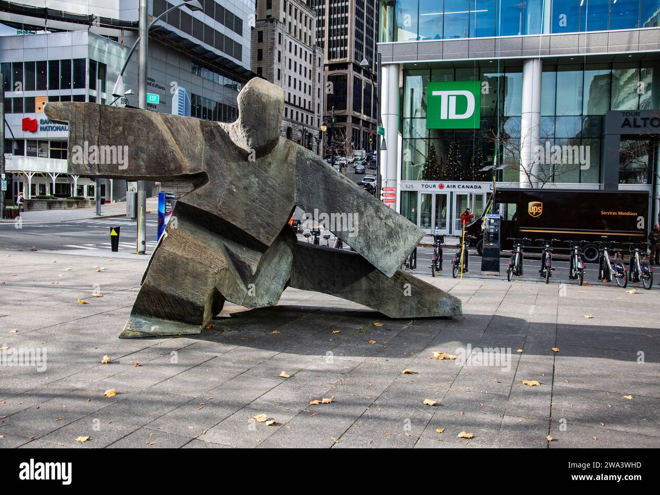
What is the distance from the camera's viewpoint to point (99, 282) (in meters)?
12.7

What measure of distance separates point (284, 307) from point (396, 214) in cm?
294

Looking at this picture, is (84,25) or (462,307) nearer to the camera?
(462,307)

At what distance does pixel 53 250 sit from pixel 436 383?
59.2 feet

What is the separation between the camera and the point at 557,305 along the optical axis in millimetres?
11451

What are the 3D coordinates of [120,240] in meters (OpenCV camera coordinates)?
(-9.58, -0.31, 26.04)

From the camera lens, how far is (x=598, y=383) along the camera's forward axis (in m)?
6.32

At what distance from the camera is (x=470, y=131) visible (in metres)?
34.9

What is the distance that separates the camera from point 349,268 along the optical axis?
896 cm

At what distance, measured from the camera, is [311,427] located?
489cm

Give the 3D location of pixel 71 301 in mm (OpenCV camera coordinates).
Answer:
(-4623, 975, 10221)

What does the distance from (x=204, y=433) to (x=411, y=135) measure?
32983 millimetres

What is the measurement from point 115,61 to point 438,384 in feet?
185

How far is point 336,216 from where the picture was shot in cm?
833

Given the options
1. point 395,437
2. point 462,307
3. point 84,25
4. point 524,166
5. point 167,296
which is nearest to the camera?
point 395,437

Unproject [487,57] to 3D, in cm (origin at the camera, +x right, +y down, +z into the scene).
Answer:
(899, -1083, 3256)

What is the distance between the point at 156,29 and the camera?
5332 cm

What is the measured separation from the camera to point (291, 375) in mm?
6352

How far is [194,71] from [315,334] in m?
62.1

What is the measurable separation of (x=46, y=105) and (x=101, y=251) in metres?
13.9

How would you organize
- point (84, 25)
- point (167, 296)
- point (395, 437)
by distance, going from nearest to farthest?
1. point (395, 437)
2. point (167, 296)
3. point (84, 25)

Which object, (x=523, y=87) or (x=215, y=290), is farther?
(x=523, y=87)

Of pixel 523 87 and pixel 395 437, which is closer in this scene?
pixel 395 437
